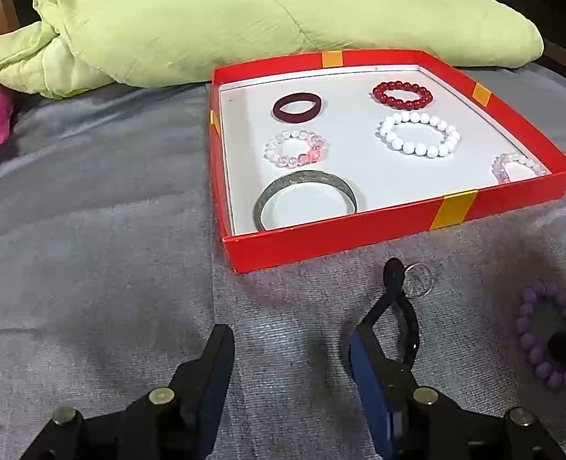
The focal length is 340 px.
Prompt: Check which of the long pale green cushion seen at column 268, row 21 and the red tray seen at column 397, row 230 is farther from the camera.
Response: The long pale green cushion, I'd say.

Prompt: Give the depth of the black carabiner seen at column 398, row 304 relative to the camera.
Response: Depth: 161mm.

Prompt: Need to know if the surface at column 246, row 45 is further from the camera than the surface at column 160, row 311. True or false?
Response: true

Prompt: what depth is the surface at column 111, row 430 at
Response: That's 67mm.

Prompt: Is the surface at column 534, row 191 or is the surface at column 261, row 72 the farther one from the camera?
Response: I'd go with the surface at column 261, row 72.

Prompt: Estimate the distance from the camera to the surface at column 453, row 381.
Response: I'd estimate 131mm.

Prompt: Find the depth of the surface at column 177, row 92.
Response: Looks like 404mm.

